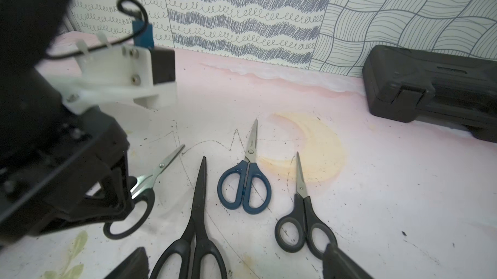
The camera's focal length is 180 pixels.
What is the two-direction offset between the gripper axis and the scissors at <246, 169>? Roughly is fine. right by 2 cm, down by 5 cm
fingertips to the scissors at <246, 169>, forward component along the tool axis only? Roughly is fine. roughly 15 cm
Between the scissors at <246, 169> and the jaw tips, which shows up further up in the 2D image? the scissors at <246, 169>
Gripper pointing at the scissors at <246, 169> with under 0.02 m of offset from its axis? nope
